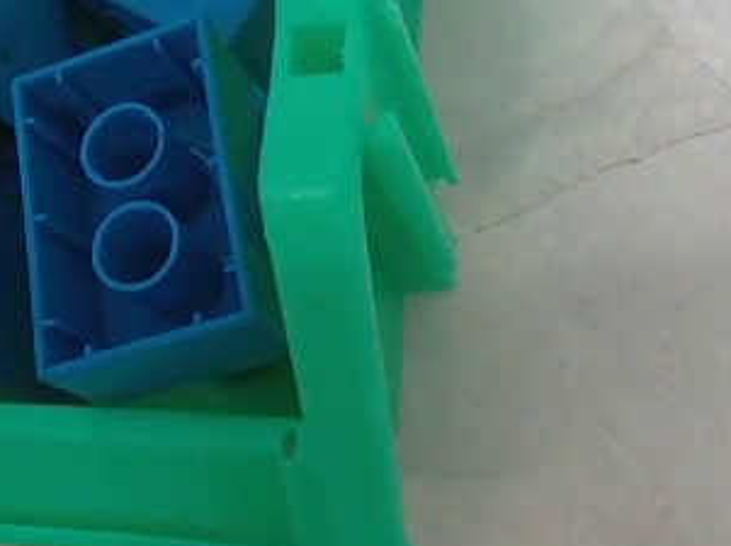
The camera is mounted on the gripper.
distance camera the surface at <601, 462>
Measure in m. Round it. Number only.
0.16
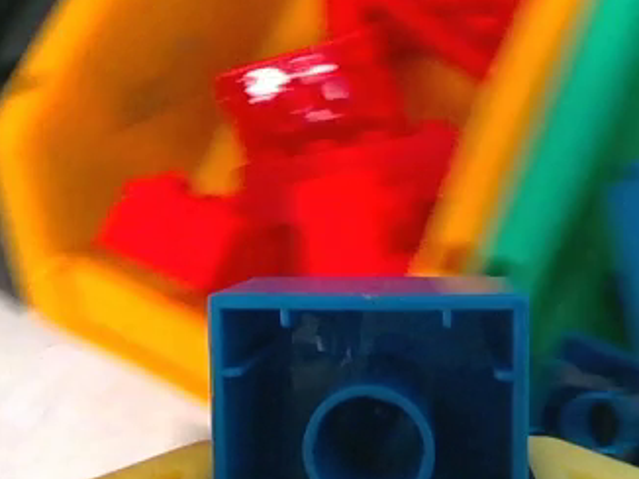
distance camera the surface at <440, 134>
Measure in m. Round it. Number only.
0.20
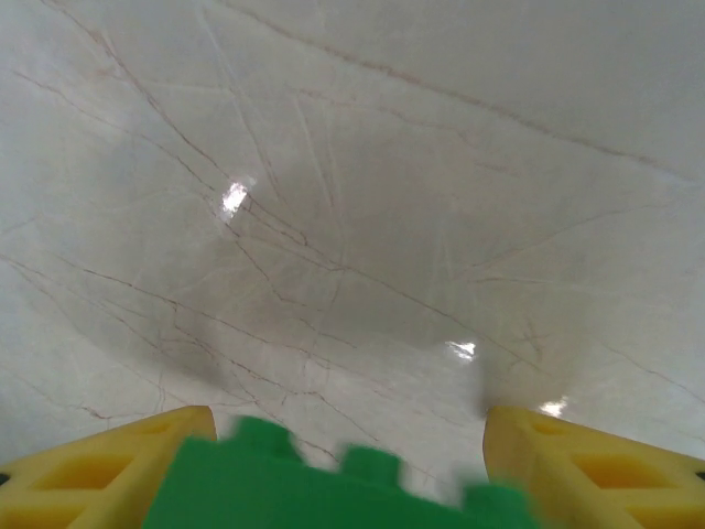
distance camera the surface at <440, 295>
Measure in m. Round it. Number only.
0.09
